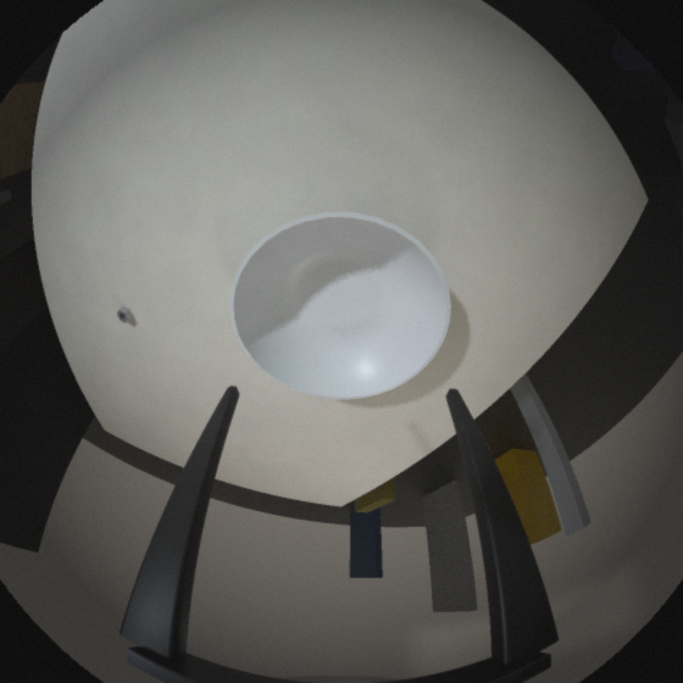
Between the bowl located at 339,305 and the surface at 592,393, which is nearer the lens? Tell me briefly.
The bowl located at 339,305 is the nearer one.

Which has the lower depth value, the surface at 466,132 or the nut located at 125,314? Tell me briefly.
That's the surface at 466,132.

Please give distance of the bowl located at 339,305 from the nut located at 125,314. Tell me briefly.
Approximately 23.1 centimeters.

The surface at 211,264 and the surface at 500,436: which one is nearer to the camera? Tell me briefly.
The surface at 211,264 is nearer the lens.

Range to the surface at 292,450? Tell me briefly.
The depth is 37.9 centimeters.

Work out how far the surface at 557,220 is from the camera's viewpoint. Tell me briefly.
Somewhere near 14.9 centimeters.

